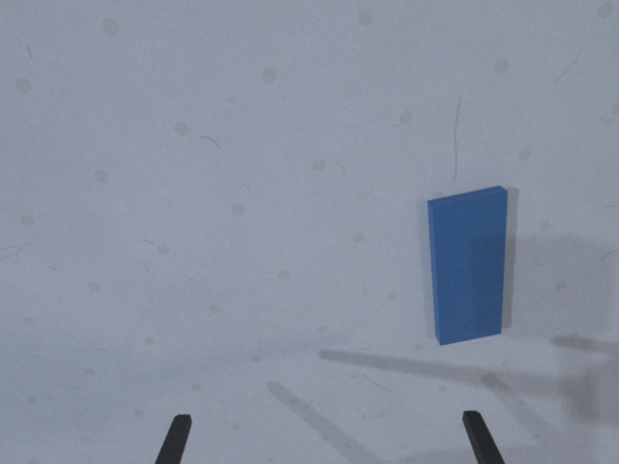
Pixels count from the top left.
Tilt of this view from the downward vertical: 28 deg
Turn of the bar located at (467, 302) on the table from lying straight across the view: 79 deg
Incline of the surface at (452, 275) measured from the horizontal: 0 deg
